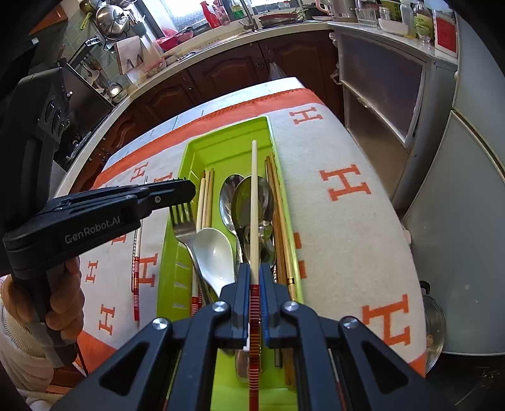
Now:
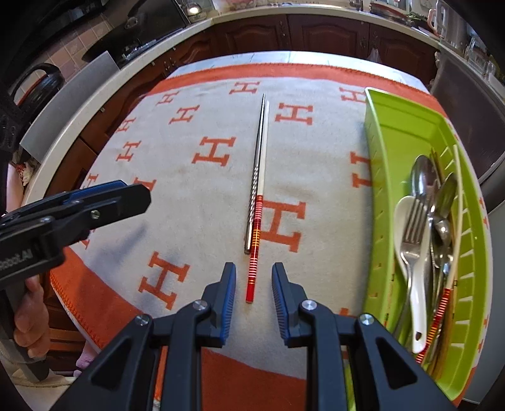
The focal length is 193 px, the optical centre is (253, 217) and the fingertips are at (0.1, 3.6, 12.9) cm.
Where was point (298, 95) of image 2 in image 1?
[166, 165]
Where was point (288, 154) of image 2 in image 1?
[151, 221]
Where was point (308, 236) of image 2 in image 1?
[158, 275]
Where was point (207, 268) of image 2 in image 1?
[121, 306]
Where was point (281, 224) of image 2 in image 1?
[147, 271]
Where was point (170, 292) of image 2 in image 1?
[110, 325]
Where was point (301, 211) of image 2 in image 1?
[155, 260]
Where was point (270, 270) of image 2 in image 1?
[143, 300]
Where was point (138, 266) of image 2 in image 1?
[96, 315]
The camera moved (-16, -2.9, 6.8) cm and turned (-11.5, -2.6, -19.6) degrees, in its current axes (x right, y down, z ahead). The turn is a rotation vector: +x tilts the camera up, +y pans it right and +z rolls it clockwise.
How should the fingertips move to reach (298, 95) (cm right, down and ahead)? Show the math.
Same point in image 1: (166, 165)
Lens distortion: too large to triangulate
Depth by eye ≈ 23.1 cm
Right of the camera ≈ 6.5 cm
Down from the camera ≈ -17.5 cm
Offset = (right, down, depth) - fingertips = (6.5, -17.5, 23.1) - (0.1, 3.6, 12.9) = (6.4, -21.1, 10.2) cm
Between the fingers? no
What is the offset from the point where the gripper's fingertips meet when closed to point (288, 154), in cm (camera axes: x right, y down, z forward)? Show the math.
Same point in image 1: (151, 221)
Lens distortion: too large to triangulate
Depth by eye ≈ 18.9 cm
Right of the camera ≈ 3.6 cm
Down from the camera ≈ -6.5 cm
Offset = (right, down, depth) - fingertips = (3.6, -6.5, 18.9) - (0.1, 3.6, 12.9) = (3.5, -10.1, 6.0) cm
Between the fingers? no
